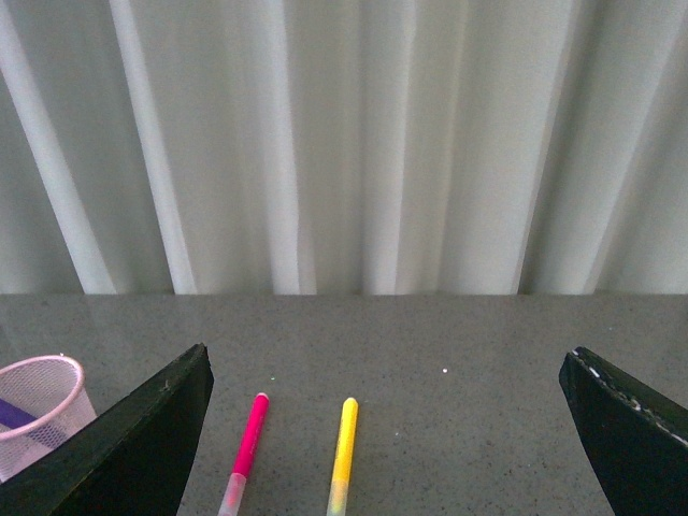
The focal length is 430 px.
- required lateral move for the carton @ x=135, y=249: not in view
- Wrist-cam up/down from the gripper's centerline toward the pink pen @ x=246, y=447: down
